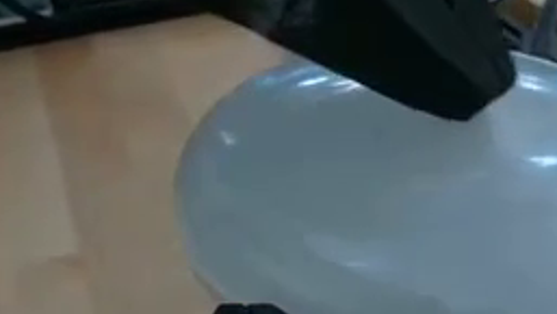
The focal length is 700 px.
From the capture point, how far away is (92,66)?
0.48 meters

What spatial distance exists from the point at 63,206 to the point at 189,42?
184 mm

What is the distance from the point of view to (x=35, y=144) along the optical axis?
41.2cm

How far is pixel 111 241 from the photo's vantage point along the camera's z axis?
1.155 feet

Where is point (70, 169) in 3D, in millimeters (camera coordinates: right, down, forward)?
(-119, 7, 394)

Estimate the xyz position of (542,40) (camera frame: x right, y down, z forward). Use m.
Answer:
(0.160, -0.071, 0.468)

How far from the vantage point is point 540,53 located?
461 millimetres

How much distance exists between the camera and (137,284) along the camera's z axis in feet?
1.08

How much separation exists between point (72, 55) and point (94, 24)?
35 millimetres

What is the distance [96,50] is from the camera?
19.56 inches

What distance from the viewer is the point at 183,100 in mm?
450

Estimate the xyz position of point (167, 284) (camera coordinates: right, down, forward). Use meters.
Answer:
(-0.053, 0.061, 0.330)

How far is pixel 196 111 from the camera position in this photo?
443mm

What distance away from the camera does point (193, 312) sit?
31.8 cm
